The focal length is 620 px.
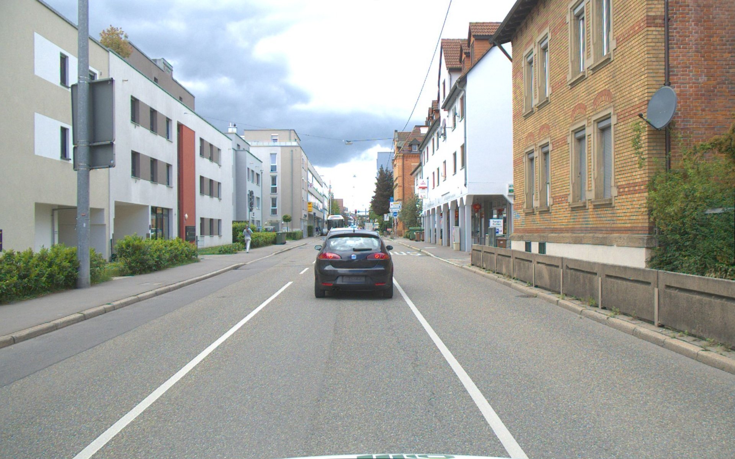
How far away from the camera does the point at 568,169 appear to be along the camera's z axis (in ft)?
59.1

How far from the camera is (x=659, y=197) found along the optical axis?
12176mm

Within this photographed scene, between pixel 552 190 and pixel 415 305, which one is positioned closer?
pixel 415 305

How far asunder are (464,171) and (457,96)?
5022mm

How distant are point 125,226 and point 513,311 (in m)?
29.1

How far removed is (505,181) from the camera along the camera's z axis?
3432 centimetres

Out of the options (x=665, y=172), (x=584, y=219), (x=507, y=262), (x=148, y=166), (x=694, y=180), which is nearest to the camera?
(x=694, y=180)

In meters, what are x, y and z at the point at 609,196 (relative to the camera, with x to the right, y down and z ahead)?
(5.98, -0.71, 15.69)

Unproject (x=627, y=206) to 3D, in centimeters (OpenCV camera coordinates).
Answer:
(582, -42, 1417)

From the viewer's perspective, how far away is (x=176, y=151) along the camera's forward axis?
1595 inches

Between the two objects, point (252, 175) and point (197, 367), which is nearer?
point (197, 367)

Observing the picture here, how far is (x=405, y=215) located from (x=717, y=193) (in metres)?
66.3

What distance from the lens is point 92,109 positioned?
15588 millimetres

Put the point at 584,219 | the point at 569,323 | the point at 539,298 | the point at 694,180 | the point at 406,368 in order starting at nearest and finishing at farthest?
the point at 406,368, the point at 569,323, the point at 694,180, the point at 539,298, the point at 584,219

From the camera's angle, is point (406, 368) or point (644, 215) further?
point (644, 215)

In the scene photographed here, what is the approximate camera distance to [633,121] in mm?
13831

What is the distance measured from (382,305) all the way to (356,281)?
2.51 ft

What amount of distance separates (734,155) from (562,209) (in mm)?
8142

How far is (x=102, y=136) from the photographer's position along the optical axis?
15.5m

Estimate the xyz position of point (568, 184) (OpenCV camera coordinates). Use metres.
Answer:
(5.70, -1.14, 18.06)

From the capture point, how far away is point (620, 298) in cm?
1052

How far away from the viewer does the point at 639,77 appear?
13.5 m

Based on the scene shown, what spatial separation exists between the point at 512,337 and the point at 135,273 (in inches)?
593
